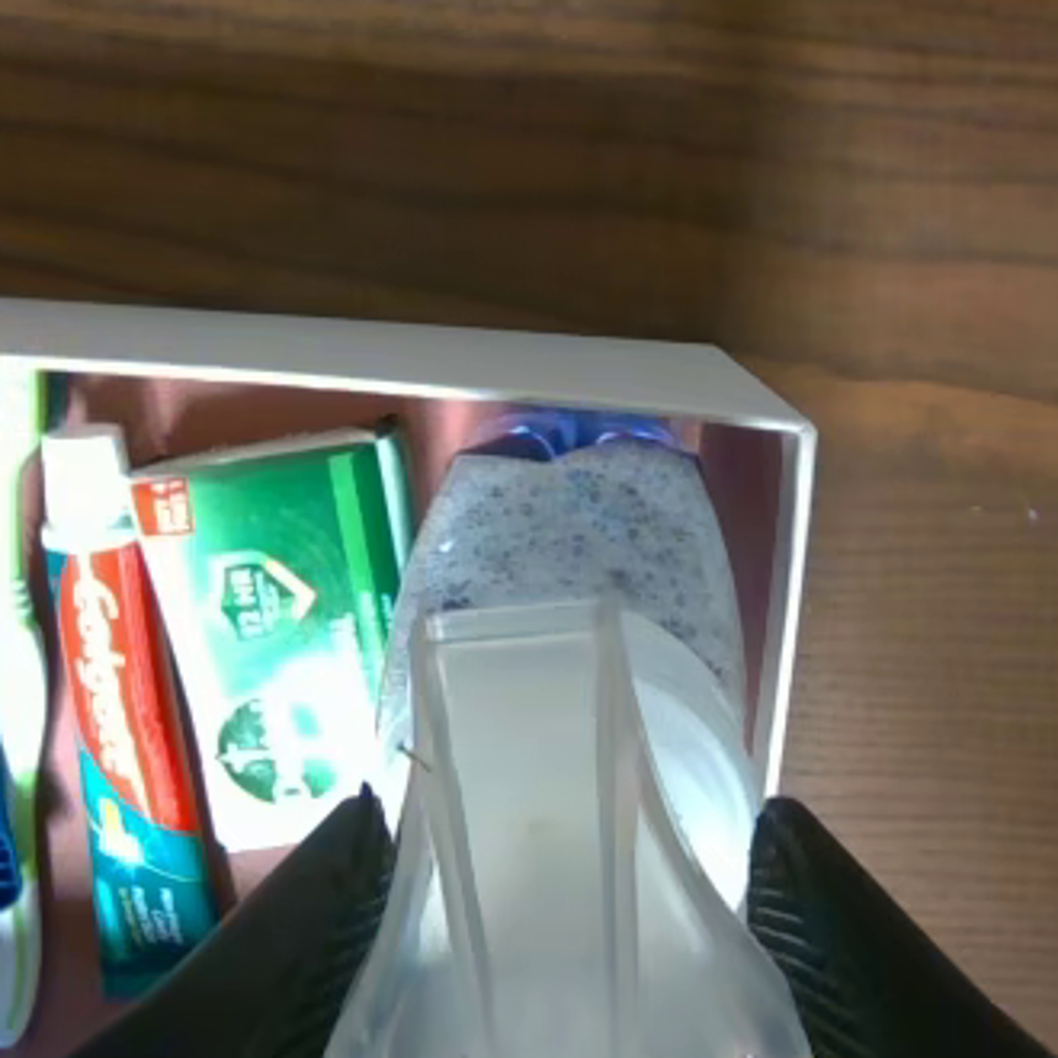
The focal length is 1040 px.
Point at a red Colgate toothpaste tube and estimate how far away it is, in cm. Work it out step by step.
Location: (155, 902)
Endpoints: (79, 715), (175, 702)
Size in pixels = sqrt((175 - 79)^2 + (715 - 702)^2) = 97 px
Physical size ≈ 2.1 cm
Depth = focal length * physical size / size in pixels = 1040 * 2.1 / 97 = 22.5 cm
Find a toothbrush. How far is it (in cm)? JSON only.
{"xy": [14, 694], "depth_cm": 23.1}
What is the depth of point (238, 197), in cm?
21.9
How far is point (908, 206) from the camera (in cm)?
22.1
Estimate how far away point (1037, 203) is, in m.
0.221
